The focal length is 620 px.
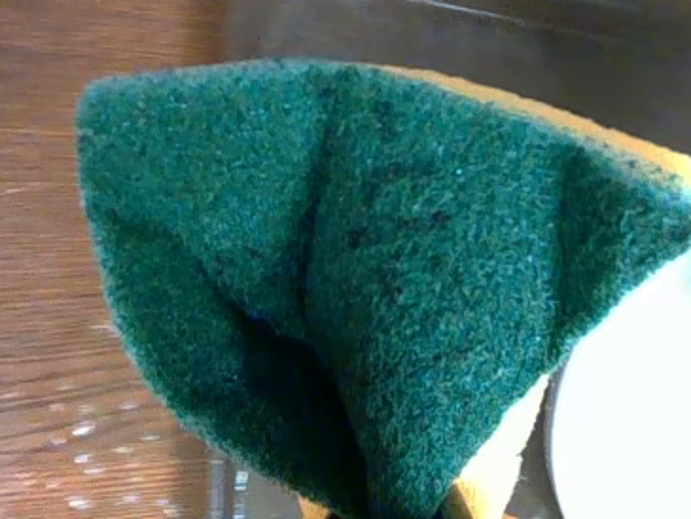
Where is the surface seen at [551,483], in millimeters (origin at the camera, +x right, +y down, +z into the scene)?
(99, 108, 283)

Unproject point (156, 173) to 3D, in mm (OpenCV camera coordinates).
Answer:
(-23, -11, 80)

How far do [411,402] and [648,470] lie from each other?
282 millimetres

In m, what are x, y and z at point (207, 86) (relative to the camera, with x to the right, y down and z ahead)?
(-0.017, -0.022, 0.081)

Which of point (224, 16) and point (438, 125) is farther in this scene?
point (224, 16)

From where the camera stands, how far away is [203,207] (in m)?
0.081

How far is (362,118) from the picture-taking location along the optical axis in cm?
8.0

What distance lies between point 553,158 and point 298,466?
0.168 feet

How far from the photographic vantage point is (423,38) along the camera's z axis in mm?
262

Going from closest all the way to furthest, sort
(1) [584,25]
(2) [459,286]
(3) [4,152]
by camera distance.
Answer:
(2) [459,286] < (3) [4,152] < (1) [584,25]

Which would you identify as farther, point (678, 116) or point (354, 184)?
point (678, 116)

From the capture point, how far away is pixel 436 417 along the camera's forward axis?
75mm

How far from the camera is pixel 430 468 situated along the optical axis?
7.5 cm

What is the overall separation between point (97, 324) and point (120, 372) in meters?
0.020

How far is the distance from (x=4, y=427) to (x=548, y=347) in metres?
0.223

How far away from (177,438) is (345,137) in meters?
0.199

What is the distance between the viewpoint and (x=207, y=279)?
83mm

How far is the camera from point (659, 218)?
6.9 cm

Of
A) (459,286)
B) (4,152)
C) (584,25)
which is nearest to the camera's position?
(459,286)

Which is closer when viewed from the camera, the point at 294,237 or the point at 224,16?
the point at 294,237

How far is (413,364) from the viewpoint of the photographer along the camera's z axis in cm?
7.5

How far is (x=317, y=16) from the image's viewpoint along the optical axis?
0.252 metres
